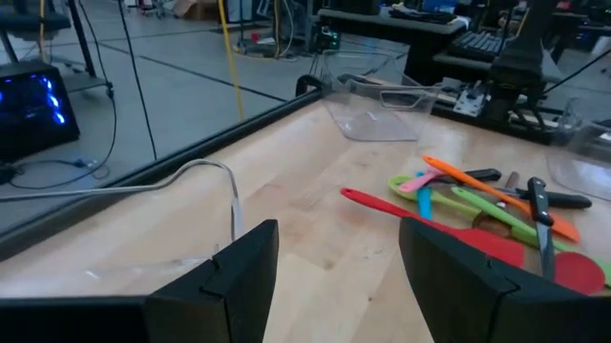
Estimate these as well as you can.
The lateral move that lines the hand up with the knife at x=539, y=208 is 10.8in right.
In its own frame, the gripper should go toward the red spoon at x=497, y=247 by 7.5in right and 5.1in down.
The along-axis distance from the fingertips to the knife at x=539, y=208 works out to 9.7in.
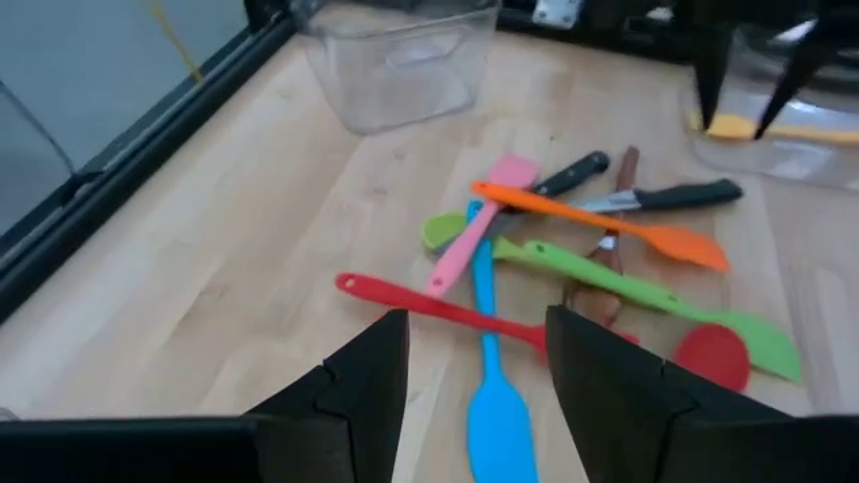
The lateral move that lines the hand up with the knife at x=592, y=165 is 5.2in right.
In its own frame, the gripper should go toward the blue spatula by 1.2in right and 5.4in down.
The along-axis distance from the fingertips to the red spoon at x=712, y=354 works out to 5.7in.
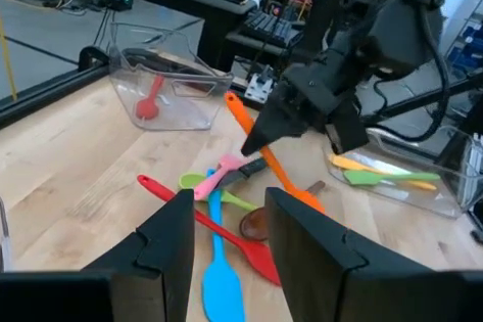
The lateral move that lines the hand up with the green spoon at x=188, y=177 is 0.9in left.
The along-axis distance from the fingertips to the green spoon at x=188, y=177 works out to 11.9in.
